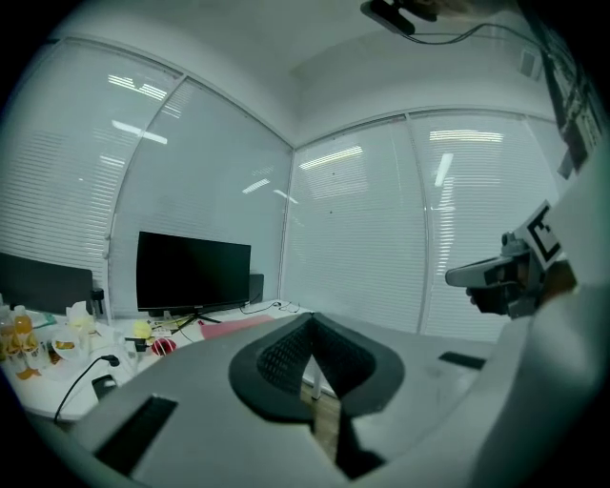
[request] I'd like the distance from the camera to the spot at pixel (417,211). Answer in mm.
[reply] 761
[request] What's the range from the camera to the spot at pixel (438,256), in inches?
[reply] 26.5
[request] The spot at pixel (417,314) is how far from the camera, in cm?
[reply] 69.4
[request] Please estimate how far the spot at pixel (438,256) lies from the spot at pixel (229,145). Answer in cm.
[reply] 158.3
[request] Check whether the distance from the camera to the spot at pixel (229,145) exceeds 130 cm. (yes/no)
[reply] no
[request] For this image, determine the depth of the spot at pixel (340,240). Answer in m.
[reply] 1.036
